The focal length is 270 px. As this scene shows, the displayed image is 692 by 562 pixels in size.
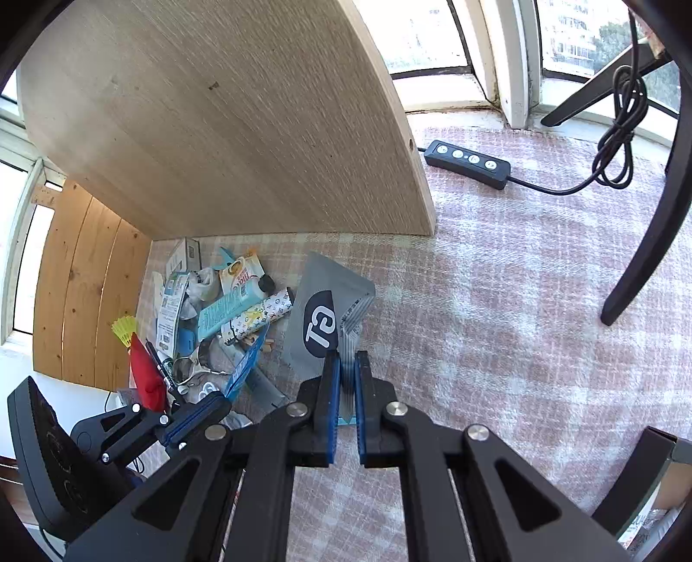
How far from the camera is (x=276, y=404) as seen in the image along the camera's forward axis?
0.21 metres

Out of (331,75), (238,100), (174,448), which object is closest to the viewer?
(331,75)

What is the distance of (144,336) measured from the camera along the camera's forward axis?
0.39 m

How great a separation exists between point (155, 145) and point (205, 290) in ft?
0.53

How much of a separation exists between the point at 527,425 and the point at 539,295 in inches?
3.25

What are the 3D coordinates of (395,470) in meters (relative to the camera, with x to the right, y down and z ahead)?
(0.034, 0.128, 0.152)

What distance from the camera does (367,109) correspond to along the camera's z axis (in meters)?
0.10

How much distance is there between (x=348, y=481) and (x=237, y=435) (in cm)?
14.7

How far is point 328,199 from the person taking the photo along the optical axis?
177mm

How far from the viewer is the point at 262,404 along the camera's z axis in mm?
211

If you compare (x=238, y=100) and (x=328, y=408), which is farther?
(x=238, y=100)

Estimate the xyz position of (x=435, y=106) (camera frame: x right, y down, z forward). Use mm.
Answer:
(81, -164, 191)

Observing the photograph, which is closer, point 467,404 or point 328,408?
point 328,408

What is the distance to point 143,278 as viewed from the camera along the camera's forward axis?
443 mm

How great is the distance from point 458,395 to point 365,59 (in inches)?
7.23

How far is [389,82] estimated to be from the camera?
0.299 feet

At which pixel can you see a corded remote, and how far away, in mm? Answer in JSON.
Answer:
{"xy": [467, 164], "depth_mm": 163}

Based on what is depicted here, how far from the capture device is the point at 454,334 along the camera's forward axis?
159 millimetres

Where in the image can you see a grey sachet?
(325, 311)

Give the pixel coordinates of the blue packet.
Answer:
(247, 368)
